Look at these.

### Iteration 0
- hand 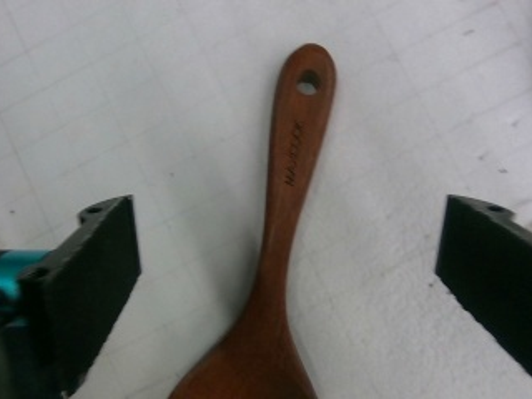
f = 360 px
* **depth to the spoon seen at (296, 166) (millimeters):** 143

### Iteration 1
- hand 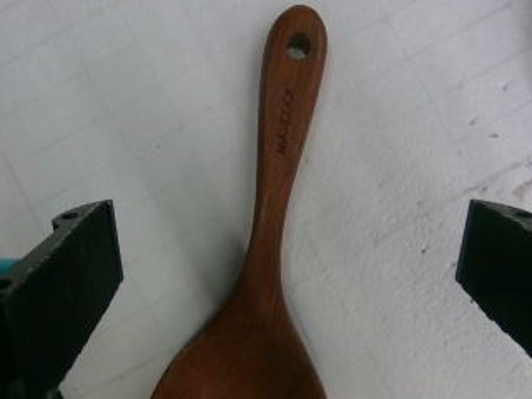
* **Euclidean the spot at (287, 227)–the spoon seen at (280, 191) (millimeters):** 18
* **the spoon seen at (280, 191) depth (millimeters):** 138

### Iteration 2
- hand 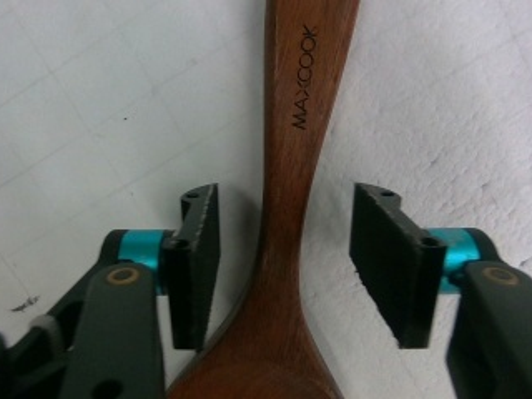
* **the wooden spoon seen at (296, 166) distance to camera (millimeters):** 89
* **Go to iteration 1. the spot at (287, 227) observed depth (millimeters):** 148
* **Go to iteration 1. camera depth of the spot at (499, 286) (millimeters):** 82
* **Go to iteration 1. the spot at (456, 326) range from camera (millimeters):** 150
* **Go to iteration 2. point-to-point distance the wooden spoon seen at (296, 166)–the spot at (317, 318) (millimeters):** 55
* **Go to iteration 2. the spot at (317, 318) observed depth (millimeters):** 118
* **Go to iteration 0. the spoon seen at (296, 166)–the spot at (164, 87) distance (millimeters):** 67
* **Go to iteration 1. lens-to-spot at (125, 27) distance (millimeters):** 145
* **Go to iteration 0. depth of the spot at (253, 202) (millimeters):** 152
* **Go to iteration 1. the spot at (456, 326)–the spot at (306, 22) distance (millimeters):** 136
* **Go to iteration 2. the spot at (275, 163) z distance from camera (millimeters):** 89
